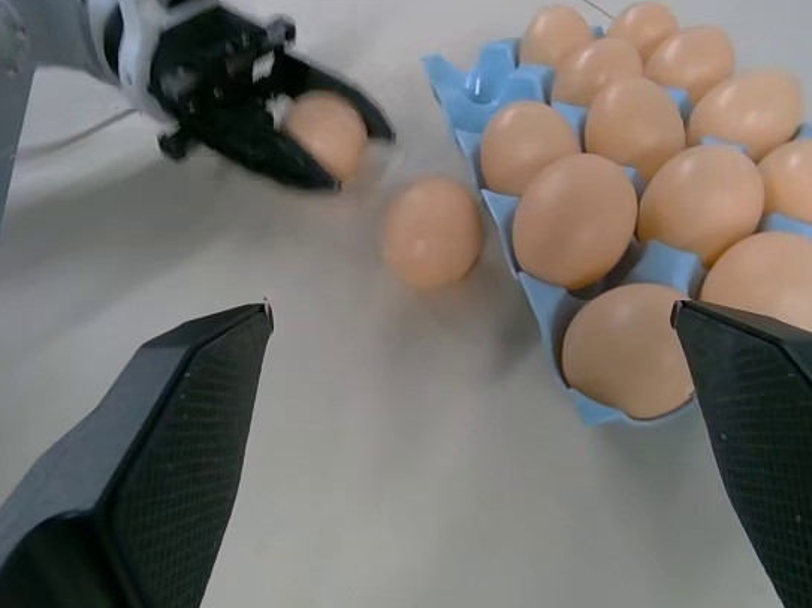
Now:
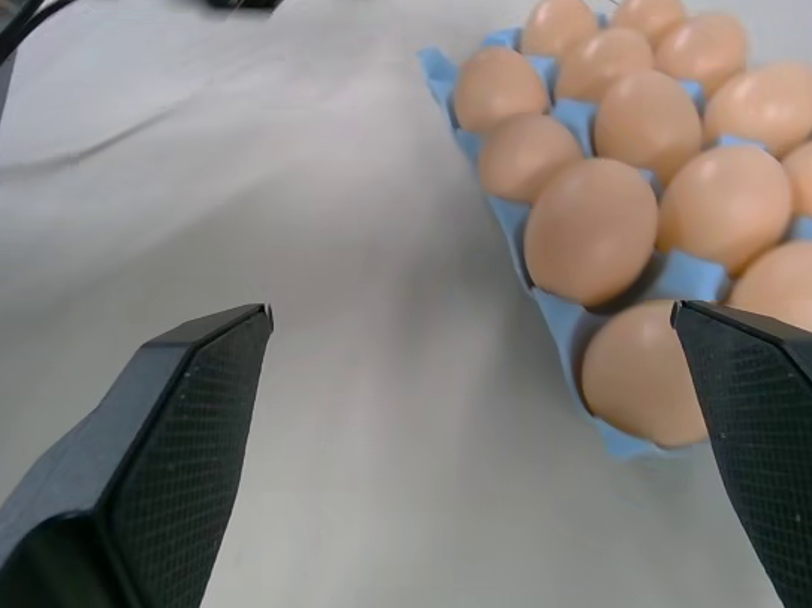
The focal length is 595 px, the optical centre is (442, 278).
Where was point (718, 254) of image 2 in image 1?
[693, 245]
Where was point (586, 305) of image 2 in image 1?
[569, 288]
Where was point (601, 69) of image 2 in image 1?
[593, 76]
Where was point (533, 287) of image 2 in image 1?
[520, 272]
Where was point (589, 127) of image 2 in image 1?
[580, 128]
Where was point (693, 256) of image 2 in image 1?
[669, 246]
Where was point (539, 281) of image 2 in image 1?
[525, 266]
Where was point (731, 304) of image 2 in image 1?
[705, 290]
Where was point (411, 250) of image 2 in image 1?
hidden
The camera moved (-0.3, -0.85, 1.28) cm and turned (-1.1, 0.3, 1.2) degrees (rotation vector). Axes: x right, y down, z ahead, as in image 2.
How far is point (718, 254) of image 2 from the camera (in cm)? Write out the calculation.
Same point in image 1: (693, 245)
Lens distortion: small
With the camera's turn undone = (693, 245) rotated by (1.1, -0.3, -1.2) degrees = (689, 228)
Disparity in x = 689 - 718 = -29 px
Pixels from centre = 689 - 442 = 247 px
Depth = (focal length * move right - pixels from centre * move ahead) / disparity = (595 * (-0.3) - 247 * 1.28) / (-29) = (-178.5 - 316.16) / (-29) = -494.66 / (-29) = 17.1 cm
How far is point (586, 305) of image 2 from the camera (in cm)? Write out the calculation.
Same point in image 1: (569, 288)
Lens distortion: small
With the camera's turn undone = (569, 288) rotated by (1.1, -0.3, -1.2) degrees = (566, 274)
Disparity in y = 274 - 305 = -31 px
Pixels from centre = 274 - 278 = -4 px
Depth = (focal length * move down - pixels from centre * move ahead) / disparity = (595 * (-0.85) - (-4) * 1.28) / (-31) = (-505.75 - (-5.12)) / (-31) = -500.63 / (-31) = 16.1 cm
